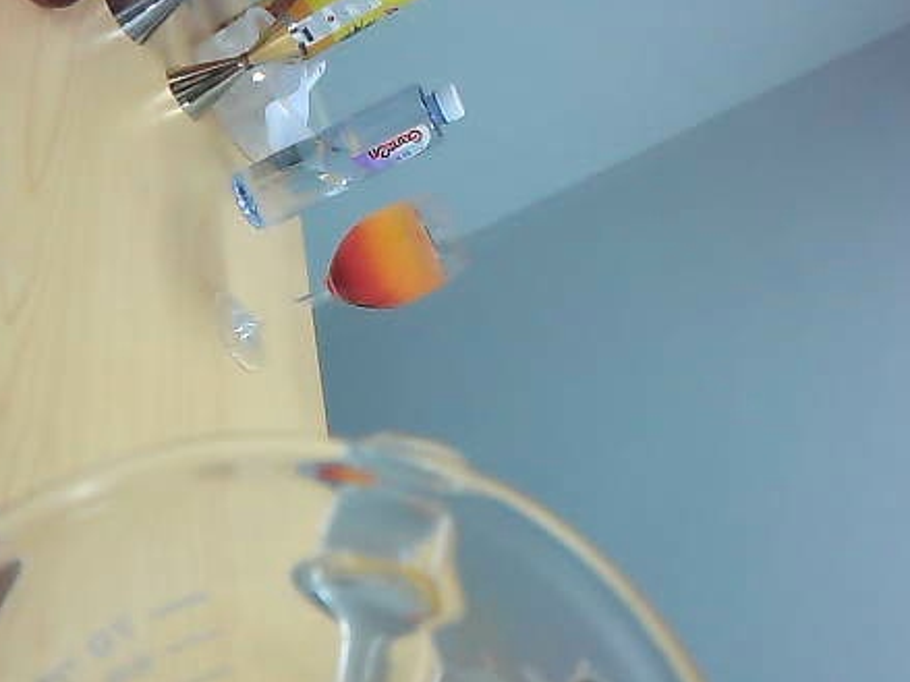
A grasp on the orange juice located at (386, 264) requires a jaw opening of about 91 mm.
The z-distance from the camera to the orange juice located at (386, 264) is 739 mm.
